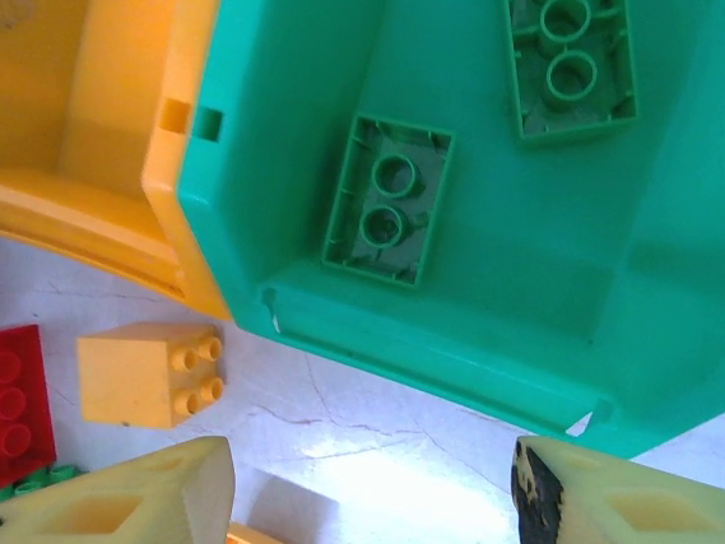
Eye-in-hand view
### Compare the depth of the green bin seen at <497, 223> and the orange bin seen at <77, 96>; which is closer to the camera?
the green bin

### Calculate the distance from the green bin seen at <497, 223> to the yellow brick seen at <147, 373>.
about 13.1 cm

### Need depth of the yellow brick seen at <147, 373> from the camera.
about 17.4 cm

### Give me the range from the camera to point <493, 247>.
about 16.7 cm

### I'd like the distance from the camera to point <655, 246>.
about 13.4 cm

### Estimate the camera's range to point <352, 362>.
about 15.0 cm

